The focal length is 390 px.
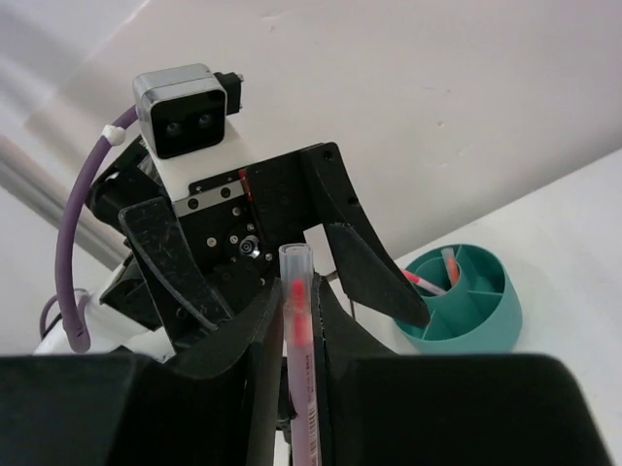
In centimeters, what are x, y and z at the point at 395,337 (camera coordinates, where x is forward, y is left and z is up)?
(58.1, -12.4, -15.4)

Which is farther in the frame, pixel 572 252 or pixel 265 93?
pixel 265 93

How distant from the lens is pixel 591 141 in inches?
23.95

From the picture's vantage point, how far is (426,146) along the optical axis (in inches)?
24.36

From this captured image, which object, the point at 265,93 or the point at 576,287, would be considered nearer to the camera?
the point at 576,287

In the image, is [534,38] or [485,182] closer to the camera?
[534,38]

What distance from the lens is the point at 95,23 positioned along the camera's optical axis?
0.537 m

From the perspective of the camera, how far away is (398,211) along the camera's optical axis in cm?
68.8

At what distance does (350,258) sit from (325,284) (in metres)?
0.099

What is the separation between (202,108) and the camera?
0.199m

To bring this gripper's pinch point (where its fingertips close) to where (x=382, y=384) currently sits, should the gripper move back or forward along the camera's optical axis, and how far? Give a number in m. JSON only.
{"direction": "back", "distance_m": 0.117}

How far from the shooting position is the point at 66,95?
592 millimetres

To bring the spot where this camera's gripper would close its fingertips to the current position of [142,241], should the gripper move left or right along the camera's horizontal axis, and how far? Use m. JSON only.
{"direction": "left", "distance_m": 0.075}

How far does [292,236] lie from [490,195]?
0.543m

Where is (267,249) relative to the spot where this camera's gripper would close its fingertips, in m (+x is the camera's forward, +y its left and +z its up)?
(0.077, 0.021, 0.011)

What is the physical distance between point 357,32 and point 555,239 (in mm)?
402

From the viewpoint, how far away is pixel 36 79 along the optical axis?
1.916ft

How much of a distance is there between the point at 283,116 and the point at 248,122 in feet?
0.185

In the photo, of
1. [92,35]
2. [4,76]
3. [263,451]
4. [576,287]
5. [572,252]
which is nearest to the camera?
[263,451]

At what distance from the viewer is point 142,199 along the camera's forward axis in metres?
0.260

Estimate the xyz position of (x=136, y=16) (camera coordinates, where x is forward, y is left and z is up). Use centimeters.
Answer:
(52.6, 24.4, 30.3)

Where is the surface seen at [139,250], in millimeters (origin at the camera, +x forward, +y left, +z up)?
(181, 82, -7)

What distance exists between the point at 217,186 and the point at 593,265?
0.490 meters

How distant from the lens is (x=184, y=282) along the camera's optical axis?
18.0 cm

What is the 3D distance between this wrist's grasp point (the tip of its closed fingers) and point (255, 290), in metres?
0.077

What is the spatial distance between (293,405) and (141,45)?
0.570 meters

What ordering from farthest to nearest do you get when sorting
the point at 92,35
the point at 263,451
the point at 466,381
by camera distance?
the point at 92,35 → the point at 263,451 → the point at 466,381
